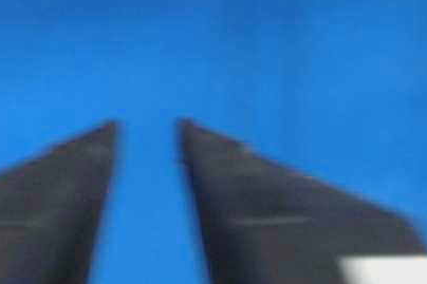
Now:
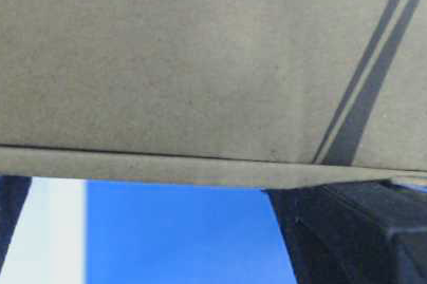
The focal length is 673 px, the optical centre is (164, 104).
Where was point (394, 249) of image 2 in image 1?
on the gripper
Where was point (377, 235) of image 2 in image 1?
on the gripper
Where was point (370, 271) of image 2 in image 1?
on the gripper
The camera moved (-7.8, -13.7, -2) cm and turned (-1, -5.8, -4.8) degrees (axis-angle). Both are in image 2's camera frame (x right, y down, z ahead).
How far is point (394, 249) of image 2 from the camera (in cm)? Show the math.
In image 1: it moves with the camera, so can't triangulate
Depth by eye ≈ 8.9 cm
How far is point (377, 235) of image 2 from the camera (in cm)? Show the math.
In image 1: it moves with the camera, so can't triangulate
Depth by eye ≈ 9.5 cm
